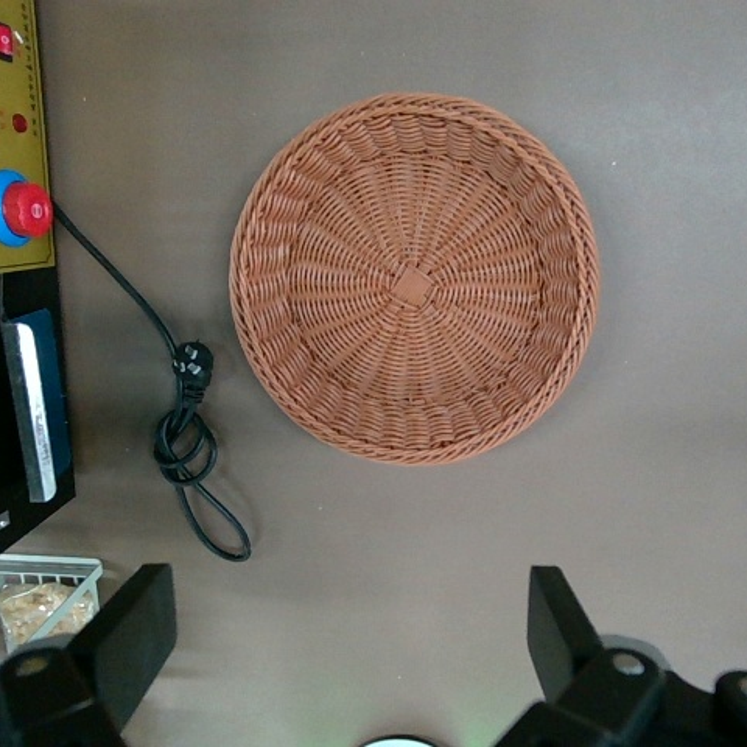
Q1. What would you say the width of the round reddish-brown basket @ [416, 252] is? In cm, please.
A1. about 29.0 cm

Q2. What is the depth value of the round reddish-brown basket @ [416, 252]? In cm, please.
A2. about 50.7 cm

